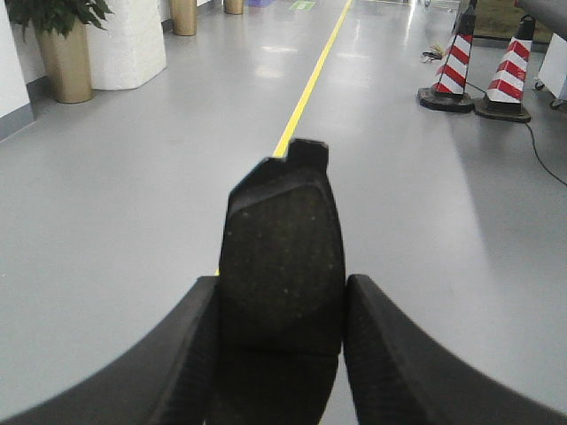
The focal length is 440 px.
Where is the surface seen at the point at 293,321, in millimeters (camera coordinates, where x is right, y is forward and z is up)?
(3, 118, -33)

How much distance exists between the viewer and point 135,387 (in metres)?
0.074

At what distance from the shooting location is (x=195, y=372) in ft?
0.300

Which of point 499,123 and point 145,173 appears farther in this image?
point 499,123

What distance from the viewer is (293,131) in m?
2.715

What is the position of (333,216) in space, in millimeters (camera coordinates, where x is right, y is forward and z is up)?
(14, 120, -5)

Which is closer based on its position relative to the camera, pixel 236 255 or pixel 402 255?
pixel 236 255

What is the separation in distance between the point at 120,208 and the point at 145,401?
197.3 cm

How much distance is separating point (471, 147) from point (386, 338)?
2871 mm

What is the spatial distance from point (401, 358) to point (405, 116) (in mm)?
3156

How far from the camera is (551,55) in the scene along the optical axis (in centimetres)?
343.8

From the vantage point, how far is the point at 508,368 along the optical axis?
134.1cm

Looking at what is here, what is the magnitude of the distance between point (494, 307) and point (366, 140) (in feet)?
4.521

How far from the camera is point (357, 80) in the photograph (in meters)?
3.692

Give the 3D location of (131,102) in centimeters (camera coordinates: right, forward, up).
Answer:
(-103.4, 300.2, 66.1)

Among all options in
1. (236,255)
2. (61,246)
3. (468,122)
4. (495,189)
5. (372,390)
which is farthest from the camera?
(468,122)

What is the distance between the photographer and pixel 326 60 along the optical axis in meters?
4.127

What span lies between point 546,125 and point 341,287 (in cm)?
352.1

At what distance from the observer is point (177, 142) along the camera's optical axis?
2.493 metres

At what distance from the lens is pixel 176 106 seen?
2961 millimetres

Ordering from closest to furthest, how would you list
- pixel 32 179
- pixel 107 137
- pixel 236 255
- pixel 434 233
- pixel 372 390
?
pixel 372 390 < pixel 236 255 < pixel 434 233 < pixel 32 179 < pixel 107 137

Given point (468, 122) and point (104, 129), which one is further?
point (468, 122)

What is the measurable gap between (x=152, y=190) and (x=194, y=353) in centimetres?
204.4
